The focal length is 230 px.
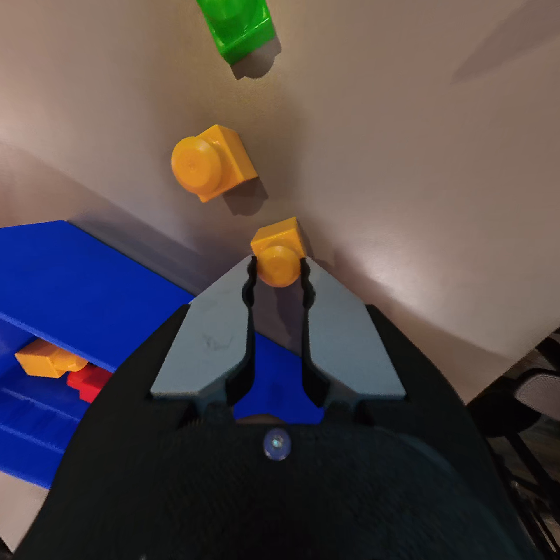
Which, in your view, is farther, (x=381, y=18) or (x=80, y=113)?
(x=80, y=113)

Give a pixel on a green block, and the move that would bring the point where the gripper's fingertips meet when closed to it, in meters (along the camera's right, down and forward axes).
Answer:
[239,27], offset (-0.020, -0.112, -0.035)

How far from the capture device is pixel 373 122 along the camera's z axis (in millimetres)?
148

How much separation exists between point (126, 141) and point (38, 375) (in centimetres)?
26.9

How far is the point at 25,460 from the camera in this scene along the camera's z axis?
22.2cm

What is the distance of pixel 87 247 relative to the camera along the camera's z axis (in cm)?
19.3

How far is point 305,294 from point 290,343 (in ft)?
0.47

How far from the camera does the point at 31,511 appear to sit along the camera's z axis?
1.893 feet

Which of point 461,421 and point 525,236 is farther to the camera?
point 525,236

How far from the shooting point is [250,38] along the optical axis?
0.13 meters

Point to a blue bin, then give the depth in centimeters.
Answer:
(75,288), 15.5 centimeters

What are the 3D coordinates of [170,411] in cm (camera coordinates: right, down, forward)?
(-2.8, 3.3, 5.9)

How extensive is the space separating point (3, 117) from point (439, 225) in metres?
0.33

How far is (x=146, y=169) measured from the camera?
0.584ft

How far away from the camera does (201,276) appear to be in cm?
21.5

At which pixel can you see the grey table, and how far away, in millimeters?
(409,151), 153 millimeters

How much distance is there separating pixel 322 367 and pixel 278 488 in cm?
3.2

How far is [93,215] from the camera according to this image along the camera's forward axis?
7.89 inches

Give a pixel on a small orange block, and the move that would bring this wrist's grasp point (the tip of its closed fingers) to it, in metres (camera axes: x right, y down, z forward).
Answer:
(277, 253), offset (-0.001, -0.001, -0.019)

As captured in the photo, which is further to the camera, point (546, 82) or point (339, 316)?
point (546, 82)

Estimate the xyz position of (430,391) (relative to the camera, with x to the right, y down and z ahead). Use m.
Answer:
(0.041, 0.030, 0.064)
